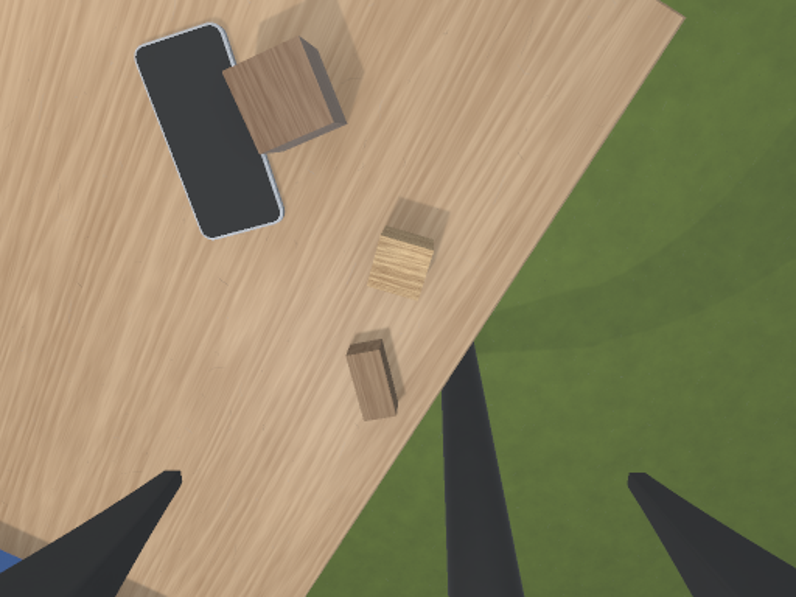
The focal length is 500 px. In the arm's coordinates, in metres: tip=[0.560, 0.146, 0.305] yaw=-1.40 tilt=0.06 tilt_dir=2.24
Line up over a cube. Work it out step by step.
Cube: pixel (401, 263)
Where the gripper would land: (422, 249)
Offset right in the image ≈ -0.015 m
Offset up in the image ≈ -0.011 m
Image right, in the arm's axes = (cos(yaw), sin(yaw)) = (cos(-1.40), sin(-1.40)) = (0.170, -0.985)
Image up, in the arm's axes = (-sin(yaw), cos(yaw)) = (0.985, 0.170)
Move = offset right × image right + offset up × image up = -0.015 × (0.170, -0.985) + (-0.011) × (0.985, 0.170) = (-0.013, 0.013) m
New position = tip + move = (0.560, 0.146) + (-0.013, 0.013) = (0.547, 0.159) m
Distance to move = √((-0.013)² + 0.013²) = 0.018 m
Already lined up (within 0.02 m)? 0.018 < 0.02, so yes
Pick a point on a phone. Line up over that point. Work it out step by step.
Phone: pixel (209, 131)
Where the gripper would land: (422, 249)
Offset right in the image ≈ -0.164 m
Offset up in the image ≈ 0.083 m
Image right, in the arm's axes = (cos(yaw), sin(yaw)) = (cos(-1.40), sin(-1.40)) = (0.170, -0.985)
Image up, in the arm's axes = (-sin(yaw), cos(yaw)) = (0.985, 0.170)
Move = offset right × image right + offset up × image up = -0.164 × (0.170, -0.985) + 0.083 × (0.985, 0.170) = (0.054, 0.176) m
New position = tip + move = (0.560, 0.146) + (0.054, 0.176) = (0.614, 0.322) m
Distance to move = √(0.054² + 0.176²) = 0.184 m
Already lined up (within 0.02 m)? 0.184 ≥ 0.02, so no
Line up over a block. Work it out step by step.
Block: pixel (372, 380)
Where the gripper would land: (422, 249)
Offset right in the image ≈ -0.041 m
Offset up in the image ≈ -0.116 m
Image right, in the arm's axes = (cos(yaw), sin(yaw)) = (cos(-1.40), sin(-1.40)) = (0.170, -0.985)
Image up, in the arm's axes = (-sin(yaw), cos(yaw)) = (0.985, 0.170)
Move = offset right × image right + offset up × image up = -0.041 × (0.170, -0.985) + (-0.116) × (0.985, 0.170) = (-0.121, 0.021) m
New position = tip + move = (0.560, 0.146) + (-0.121, 0.021) = (0.439, 0.167) m
Distance to move = √((-0.121)² + 0.021²) = 0.123 m
Already lined up (within 0.02 m)? 0.123 ≥ 0.02, so no
